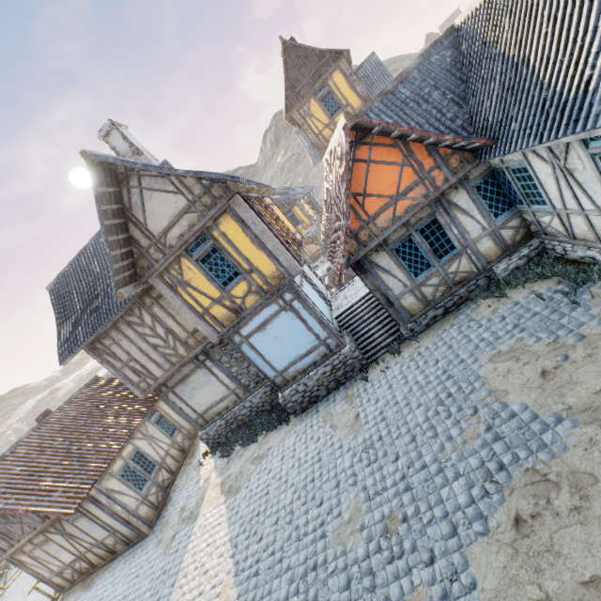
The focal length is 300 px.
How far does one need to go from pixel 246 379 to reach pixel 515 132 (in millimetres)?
11527

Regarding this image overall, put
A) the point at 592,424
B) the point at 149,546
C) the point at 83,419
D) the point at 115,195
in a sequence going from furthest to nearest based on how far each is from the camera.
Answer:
1. the point at 83,419
2. the point at 149,546
3. the point at 115,195
4. the point at 592,424

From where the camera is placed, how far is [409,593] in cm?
473

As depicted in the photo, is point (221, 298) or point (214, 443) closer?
point (221, 298)

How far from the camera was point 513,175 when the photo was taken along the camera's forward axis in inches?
304

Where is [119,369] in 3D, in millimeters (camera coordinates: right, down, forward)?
(-7153, 2731, 11891)

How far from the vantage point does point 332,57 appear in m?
17.2

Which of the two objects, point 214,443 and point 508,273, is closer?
point 508,273

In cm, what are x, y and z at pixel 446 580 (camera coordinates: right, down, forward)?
(221, 425, 455)

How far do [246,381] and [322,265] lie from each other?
57.3ft

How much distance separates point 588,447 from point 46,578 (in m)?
19.7

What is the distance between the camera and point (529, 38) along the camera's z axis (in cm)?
595

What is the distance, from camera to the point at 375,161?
7.76 meters

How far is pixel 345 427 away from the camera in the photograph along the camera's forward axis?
8.75 m

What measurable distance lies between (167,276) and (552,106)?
401 inches

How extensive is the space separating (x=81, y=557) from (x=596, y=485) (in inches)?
682

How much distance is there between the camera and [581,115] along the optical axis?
4816mm

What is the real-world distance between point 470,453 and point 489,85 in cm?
837

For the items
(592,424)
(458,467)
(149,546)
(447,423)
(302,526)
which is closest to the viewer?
(592,424)

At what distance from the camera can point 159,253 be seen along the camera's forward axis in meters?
9.45

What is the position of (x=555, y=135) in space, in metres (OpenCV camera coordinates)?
(4.48, -2.90, 5.28)

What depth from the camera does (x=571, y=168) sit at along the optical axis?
6023 mm
